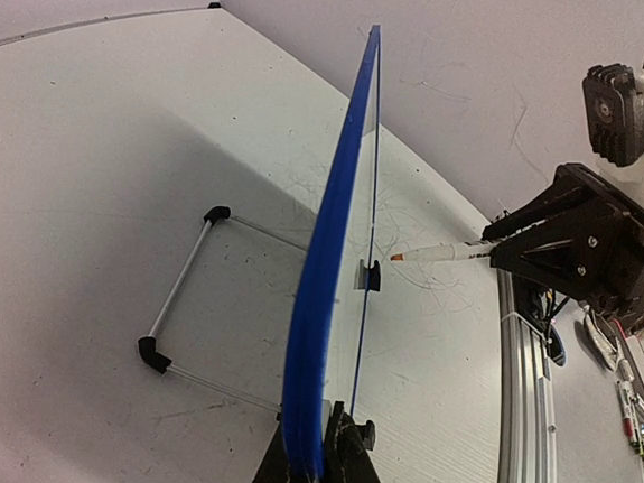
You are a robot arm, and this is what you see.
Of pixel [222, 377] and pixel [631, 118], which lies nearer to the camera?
pixel [631, 118]

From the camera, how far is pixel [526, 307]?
52.9 cm

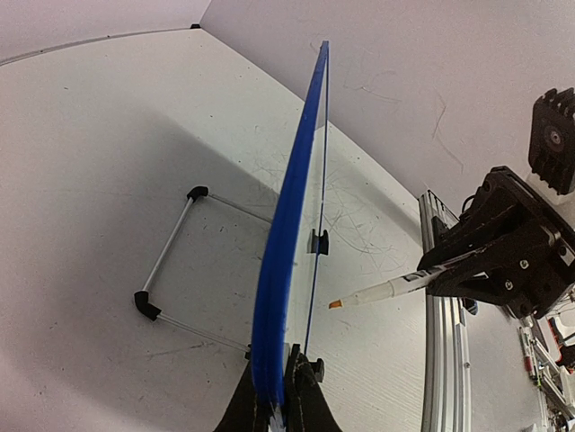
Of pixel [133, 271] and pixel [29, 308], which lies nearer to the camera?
pixel [29, 308]

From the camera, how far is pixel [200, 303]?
24.9 cm

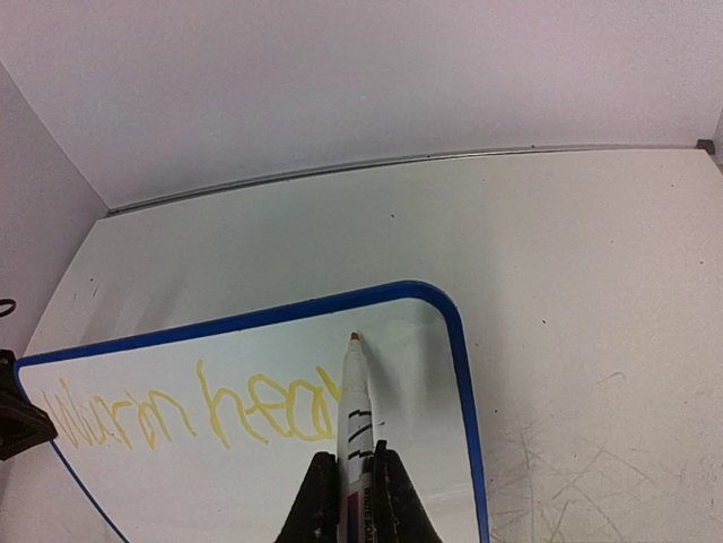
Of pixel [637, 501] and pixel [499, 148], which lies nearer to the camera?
pixel [637, 501]

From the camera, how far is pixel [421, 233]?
43.0 cm

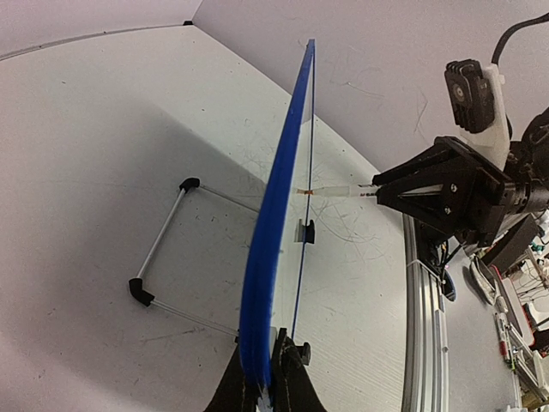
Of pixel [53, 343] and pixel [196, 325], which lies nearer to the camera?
pixel [53, 343]

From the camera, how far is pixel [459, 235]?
20.8 cm

